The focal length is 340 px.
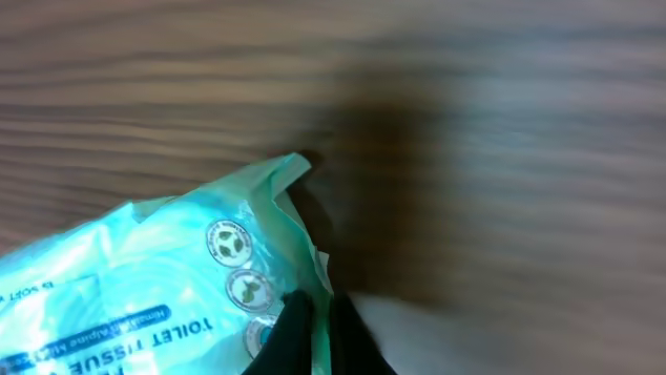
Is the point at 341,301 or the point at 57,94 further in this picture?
the point at 57,94

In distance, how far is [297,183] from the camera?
4.25 inches

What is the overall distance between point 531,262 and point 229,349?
8.6 centimetres

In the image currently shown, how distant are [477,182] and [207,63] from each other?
9.1 centimetres

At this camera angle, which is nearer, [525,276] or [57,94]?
[525,276]

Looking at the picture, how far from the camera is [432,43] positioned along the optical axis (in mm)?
95

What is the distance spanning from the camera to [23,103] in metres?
0.13

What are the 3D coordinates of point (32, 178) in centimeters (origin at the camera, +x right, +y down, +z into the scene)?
(-11.8, -0.4, 13.1)

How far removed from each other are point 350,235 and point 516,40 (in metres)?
0.07

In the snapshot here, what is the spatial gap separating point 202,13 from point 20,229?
115mm

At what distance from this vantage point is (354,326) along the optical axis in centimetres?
7.4

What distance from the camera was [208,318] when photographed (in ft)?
0.29

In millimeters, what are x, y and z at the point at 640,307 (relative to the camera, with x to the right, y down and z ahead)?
(83, 32, 92)

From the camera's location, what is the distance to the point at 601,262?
0.304ft

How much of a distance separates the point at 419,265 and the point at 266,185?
51mm

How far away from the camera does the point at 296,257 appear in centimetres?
9.1

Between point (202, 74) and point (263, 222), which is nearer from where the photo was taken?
point (263, 222)

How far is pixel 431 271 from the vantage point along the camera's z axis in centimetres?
10.3

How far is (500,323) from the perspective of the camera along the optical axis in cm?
10.0

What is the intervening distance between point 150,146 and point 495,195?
0.11 m

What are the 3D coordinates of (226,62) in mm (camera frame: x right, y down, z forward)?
(-34, -40, 108)
